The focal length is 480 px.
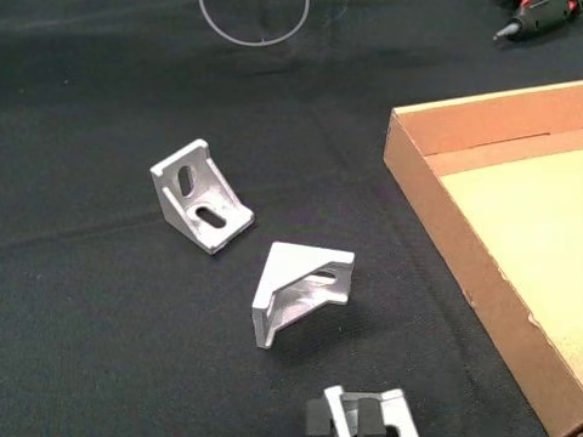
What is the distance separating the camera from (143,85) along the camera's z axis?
1.233 feet

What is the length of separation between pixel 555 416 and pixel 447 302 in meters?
0.073

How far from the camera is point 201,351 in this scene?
226 millimetres

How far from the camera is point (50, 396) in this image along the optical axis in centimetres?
21.0

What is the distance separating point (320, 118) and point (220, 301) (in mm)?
168

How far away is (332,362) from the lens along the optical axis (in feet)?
0.730

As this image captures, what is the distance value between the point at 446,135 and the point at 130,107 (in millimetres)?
225

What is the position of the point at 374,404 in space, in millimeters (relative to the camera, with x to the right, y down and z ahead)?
(26, 58, 145)

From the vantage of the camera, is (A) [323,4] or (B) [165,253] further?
(A) [323,4]

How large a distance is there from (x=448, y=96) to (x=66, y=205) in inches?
11.30

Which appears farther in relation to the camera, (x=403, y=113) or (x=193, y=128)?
(x=193, y=128)

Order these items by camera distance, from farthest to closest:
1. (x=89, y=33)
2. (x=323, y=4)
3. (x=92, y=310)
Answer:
1. (x=323, y=4)
2. (x=89, y=33)
3. (x=92, y=310)

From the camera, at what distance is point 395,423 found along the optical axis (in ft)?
0.492

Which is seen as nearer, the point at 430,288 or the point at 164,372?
the point at 164,372

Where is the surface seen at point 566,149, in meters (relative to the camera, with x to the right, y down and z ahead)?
(0.196, -0.049, 0.335)

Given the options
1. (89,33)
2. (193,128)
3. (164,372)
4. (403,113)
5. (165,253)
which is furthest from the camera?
(89,33)

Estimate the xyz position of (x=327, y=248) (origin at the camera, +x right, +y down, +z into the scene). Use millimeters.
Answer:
(20, 17, 270)

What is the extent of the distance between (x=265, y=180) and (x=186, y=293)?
94 mm

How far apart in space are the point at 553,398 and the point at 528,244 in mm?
108

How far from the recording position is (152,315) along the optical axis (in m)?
0.239

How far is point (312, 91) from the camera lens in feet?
1.232

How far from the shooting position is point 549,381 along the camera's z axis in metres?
0.192

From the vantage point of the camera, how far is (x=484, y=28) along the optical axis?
0.456 m
